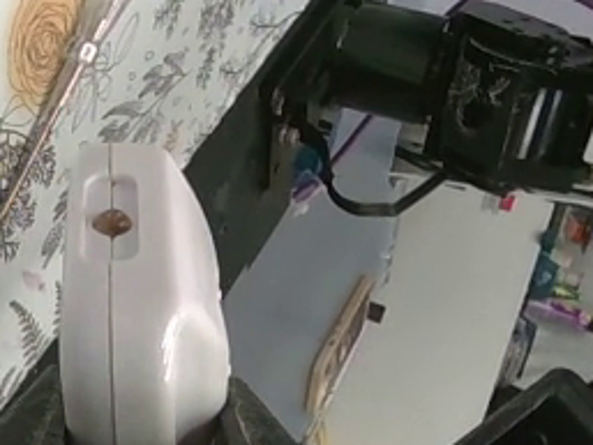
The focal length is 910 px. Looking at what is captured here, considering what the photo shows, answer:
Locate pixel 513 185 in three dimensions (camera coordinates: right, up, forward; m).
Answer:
(0.112, 0.019, 0.503)

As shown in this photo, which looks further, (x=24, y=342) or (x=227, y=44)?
(x=227, y=44)

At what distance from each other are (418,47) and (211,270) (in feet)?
1.319

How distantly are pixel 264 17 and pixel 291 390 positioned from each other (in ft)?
1.357

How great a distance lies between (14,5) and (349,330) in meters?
0.692

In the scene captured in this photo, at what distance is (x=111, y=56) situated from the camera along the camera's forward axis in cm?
29.9

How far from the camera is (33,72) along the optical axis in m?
0.255

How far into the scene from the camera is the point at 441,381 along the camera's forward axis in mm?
2970

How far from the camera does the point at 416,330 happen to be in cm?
305.8

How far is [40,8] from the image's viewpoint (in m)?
0.251

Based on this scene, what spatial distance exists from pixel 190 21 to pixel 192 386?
26.0 centimetres

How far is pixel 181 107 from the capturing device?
0.365 m

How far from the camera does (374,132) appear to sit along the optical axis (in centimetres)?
74.5

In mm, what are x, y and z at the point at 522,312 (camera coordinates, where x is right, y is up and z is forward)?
(778, -320, 3304)

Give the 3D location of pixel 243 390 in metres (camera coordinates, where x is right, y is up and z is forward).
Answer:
(-0.008, -0.024, 0.130)

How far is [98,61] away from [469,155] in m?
0.259

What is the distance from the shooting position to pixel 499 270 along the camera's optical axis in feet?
10.506

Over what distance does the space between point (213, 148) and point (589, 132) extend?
7.71 inches

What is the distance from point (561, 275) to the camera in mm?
3426
